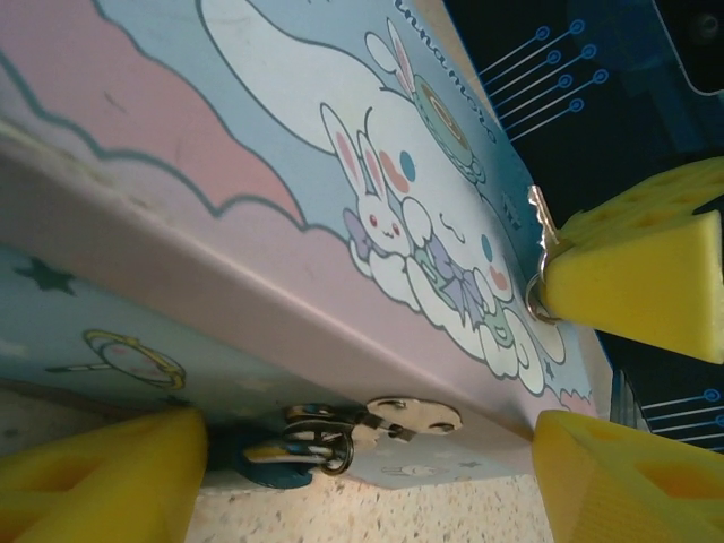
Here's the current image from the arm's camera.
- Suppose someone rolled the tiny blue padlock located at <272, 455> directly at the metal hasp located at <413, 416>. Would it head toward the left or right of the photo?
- Right
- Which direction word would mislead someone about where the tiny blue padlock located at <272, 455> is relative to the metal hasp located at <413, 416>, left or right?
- Right
